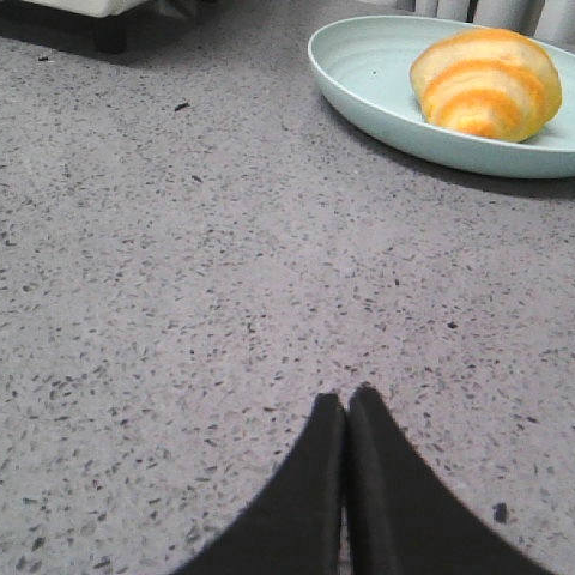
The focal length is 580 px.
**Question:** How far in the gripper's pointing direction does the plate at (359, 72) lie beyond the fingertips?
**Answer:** About 29.8 cm.

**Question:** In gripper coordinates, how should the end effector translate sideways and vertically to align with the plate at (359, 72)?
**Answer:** Right 0.9 cm, then up 6.0 cm.

